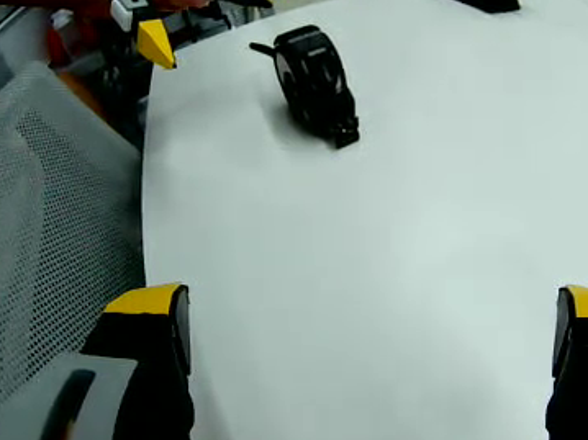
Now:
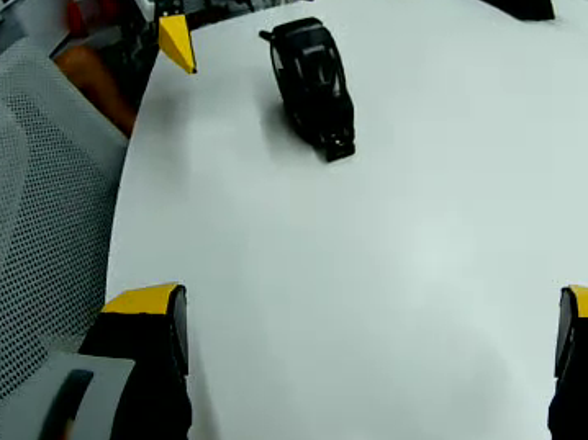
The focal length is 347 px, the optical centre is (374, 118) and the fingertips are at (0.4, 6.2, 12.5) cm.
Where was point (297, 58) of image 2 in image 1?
[303, 59]
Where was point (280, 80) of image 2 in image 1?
[285, 83]
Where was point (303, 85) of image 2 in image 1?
[310, 83]
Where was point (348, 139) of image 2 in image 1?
[353, 127]
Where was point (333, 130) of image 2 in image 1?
[338, 120]
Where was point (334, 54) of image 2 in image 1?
[335, 55]
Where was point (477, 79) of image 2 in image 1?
[457, 69]
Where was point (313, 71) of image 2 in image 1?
[319, 70]
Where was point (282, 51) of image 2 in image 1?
[288, 56]
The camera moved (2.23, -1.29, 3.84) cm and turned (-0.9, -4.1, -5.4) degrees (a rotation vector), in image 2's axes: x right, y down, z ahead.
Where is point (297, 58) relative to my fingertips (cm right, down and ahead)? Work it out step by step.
Match in image 1: (303, 59)
Lens distortion: small
Corrected for the turn = (303, 59) rotated by (0.9, 4.1, 5.4) degrees = (334, 49)
Parallax in x = 334 - 297 = 37 px
Pixels from centre = 334 - 374 = -40 px
Depth = (focal length × move right - pixels from centre × move ahead) / parallax = (347 × 2.23 - (-40) × 3.84) / 37 = (773.81 - (-153.6)) / 37 = 927.41 / 37 = 25.1 cm
Right of the camera ≈ -5.7 cm
Down from the camera ≈ -4.5 cm
Offset = (right, down, depth) - fingertips = (-5.7, -4.5, 25.1) - (0.4, 6.2, 12.5) = (-6.1, -10.7, 12.6) cm
Would closing now pinch that exact spot? no
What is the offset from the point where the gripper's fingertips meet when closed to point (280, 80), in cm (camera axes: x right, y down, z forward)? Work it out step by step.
Match in image 1: (285, 83)
Lens distortion: small
Corrected for the turn = (285, 83) rotated by (0.9, 4.1, 5.4) degrees = (315, 71)
Parallax in x = 315 - 280 = 35 px
Pixels from centre = 315 - 374 = -59 px
Depth = (focal length × move right - pixels from centre × move ahead) / parallax = (347 × 2.23 - (-59) × 3.84) / 35 = (773.81 - (-226.56)) / 35 = 1000.37 / 35 = 28.6 cm
Right of the camera ≈ -7.9 cm
Down from the camera ≈ -3.2 cm
Offset = (right, down, depth) - fingertips = (-7.9, -3.2, 28.6) - (0.4, 6.2, 12.5) = (-8.3, -9.4, 16.1) cm
Would closing now pinch that exact spot? no
